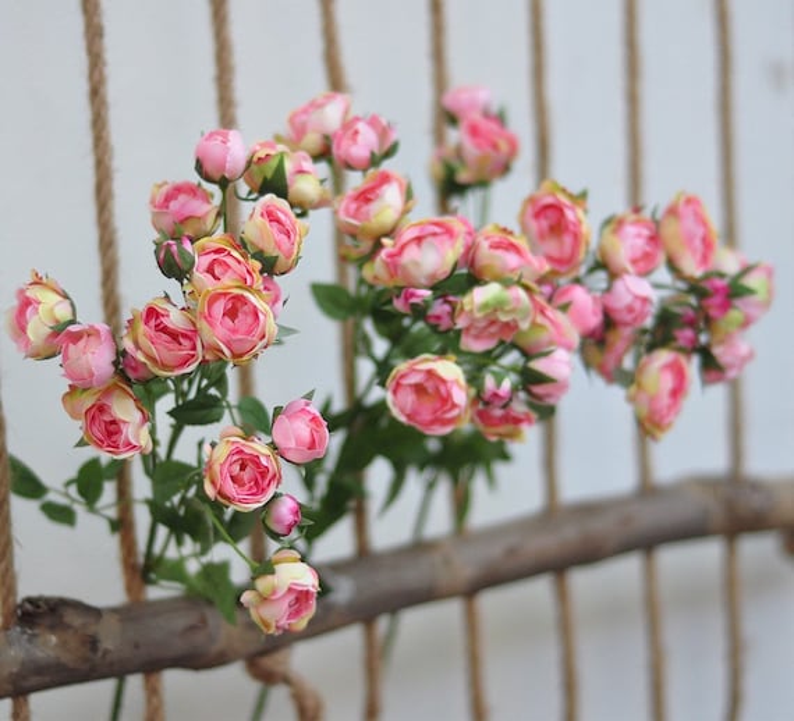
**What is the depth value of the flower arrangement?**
Around 79 cm

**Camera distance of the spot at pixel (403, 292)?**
Around 73 cm

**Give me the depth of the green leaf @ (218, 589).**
Around 77 cm

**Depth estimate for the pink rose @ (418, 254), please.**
Around 72 cm

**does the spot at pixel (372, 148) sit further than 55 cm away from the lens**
Yep

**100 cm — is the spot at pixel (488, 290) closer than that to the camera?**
Yep

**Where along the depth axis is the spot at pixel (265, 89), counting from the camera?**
Around 89 cm

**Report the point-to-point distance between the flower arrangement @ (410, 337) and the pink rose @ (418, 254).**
Around 8 cm

